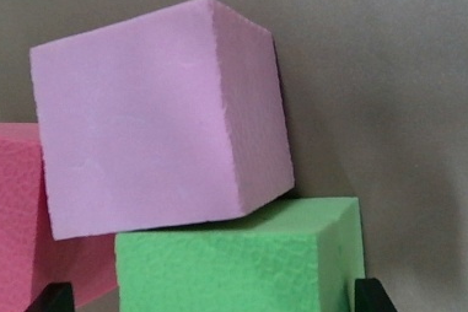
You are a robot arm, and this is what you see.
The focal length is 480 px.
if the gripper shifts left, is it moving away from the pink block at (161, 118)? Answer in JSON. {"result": false}
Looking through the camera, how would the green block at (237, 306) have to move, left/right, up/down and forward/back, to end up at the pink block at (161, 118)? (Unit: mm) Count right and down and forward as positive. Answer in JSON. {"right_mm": -20, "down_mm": -47, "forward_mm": 5}
